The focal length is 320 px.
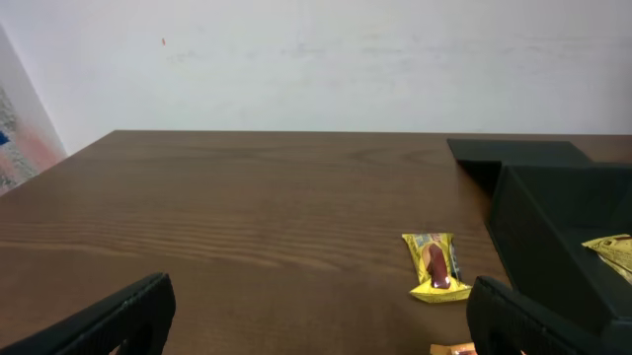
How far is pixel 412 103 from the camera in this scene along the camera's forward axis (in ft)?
2.038

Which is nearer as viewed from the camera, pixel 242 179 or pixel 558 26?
pixel 242 179

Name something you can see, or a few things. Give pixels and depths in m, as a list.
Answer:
- yellow packet (435, 266): 0.283 m

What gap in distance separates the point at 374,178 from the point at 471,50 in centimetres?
30.7

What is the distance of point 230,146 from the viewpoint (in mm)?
590

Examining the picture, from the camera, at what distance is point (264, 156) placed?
0.548 meters

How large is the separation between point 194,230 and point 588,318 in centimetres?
37.0

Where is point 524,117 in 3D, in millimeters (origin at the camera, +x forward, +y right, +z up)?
(606, 392, 115)

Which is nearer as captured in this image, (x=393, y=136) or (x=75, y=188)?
(x=75, y=188)

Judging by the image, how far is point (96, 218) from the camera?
0.416 metres

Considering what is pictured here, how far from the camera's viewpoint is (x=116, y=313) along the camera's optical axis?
0.070 metres

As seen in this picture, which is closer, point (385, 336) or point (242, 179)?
point (385, 336)

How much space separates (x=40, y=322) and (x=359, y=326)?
0.923 ft

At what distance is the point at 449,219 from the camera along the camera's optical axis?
1.251ft

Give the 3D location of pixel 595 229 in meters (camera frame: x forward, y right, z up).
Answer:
(0.345, 0.301, -0.056)

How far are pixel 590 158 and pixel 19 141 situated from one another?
1.114 meters

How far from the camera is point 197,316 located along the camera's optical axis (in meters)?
0.282

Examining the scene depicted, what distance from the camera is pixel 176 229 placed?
38.8 centimetres
